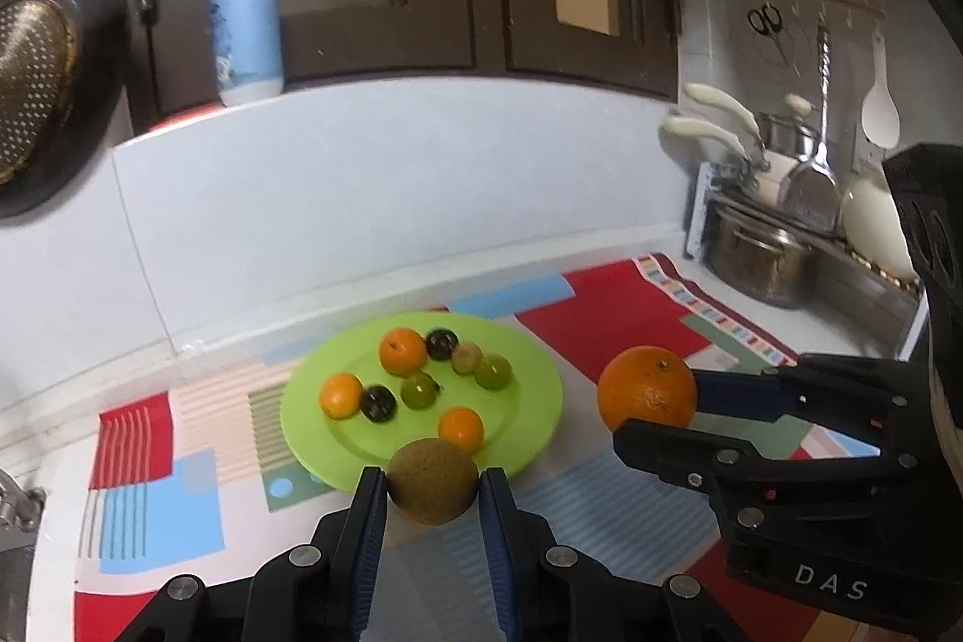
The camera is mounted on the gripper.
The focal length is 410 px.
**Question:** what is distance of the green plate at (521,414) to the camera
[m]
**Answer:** It's roughly 0.298 m from the lens.

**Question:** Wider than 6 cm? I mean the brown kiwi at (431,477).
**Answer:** no

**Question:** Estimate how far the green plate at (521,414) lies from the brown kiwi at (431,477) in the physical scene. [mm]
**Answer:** 194 mm or so.

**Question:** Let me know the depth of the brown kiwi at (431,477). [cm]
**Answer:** The depth is 11.5 cm.

